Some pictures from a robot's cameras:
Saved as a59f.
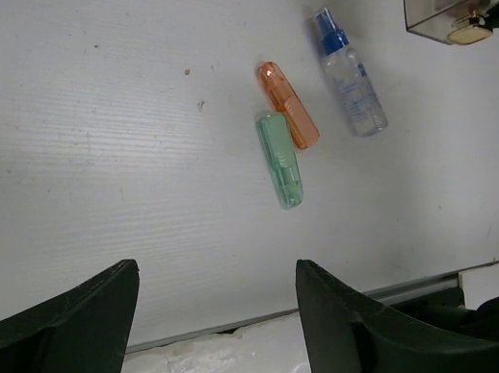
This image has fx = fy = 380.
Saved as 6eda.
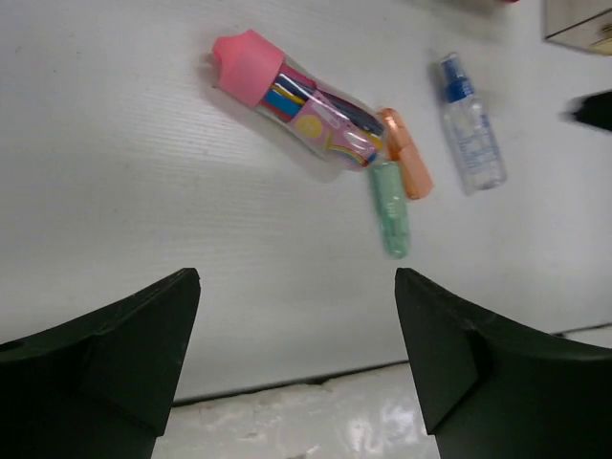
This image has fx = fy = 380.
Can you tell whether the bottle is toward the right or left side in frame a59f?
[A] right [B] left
A

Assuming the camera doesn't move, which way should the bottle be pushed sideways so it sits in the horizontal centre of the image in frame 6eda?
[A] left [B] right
A

